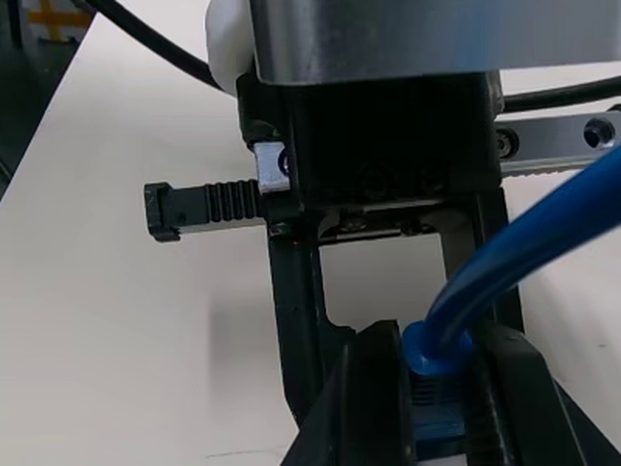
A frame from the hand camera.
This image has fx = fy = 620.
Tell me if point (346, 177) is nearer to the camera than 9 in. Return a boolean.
true
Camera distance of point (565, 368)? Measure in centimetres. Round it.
Roughly 16 cm from the viewpoint.
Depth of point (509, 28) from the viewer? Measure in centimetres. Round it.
The depth is 7 cm.
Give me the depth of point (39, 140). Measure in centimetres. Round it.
Roughly 24 cm.
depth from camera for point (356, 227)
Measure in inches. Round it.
5 in.
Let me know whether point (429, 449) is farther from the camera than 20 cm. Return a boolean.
false
